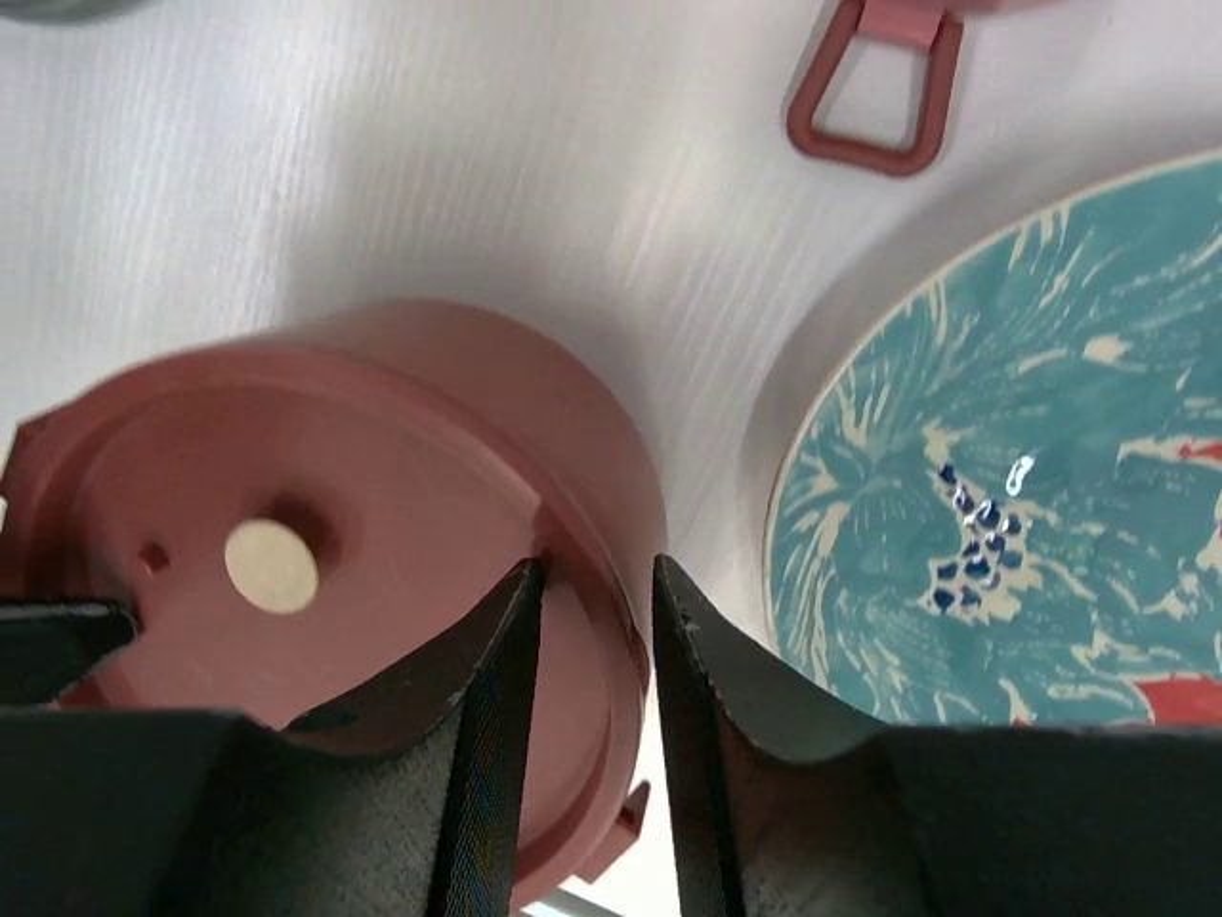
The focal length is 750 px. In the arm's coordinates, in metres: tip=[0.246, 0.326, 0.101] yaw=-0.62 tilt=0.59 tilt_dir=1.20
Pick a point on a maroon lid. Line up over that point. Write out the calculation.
Maroon lid: pixel (392, 453)
Going straight down, the gripper lands at: (592, 566)
Error right in the picture ≈ -0.038 m
Error up in the picture ≈ 0.022 m
Picture right, in the arm's axes = (cos(yaw), sin(yaw)) = (cos(-0.62), sin(-0.62)) = (0.814, -0.581)
Picture up, in the arm's axes = (-sin(yaw), cos(yaw)) = (0.581, 0.814)
Move = error right × picture right + error up × picture up = -0.038 × (0.814, -0.581) + 0.022 × (0.581, 0.814) = (-0.018, 0.040) m
New position = tip + move = (0.246, 0.326) + (-0.018, 0.040) = (0.228, 0.366) m
Length of the move = √((-0.018)² + 0.040²) = 0.044 m
Lined up before the move (within 0.02 m)? 0.044 ≥ 0.02, so no
